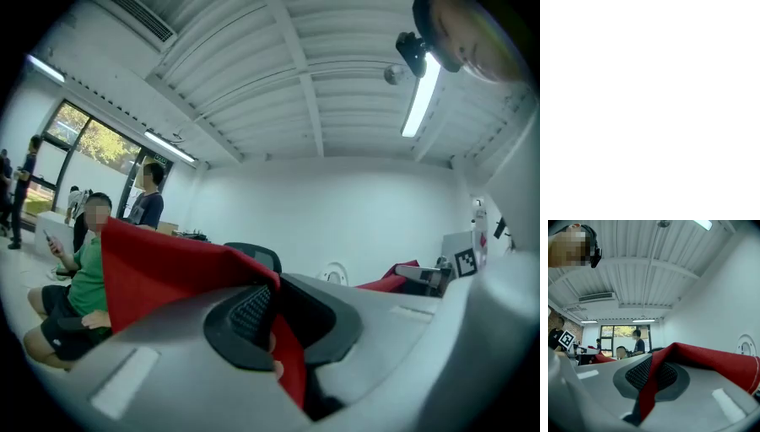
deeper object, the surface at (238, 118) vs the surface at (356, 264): The surface at (238, 118)
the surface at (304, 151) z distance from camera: 2.24 m
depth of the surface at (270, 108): 1.50 m
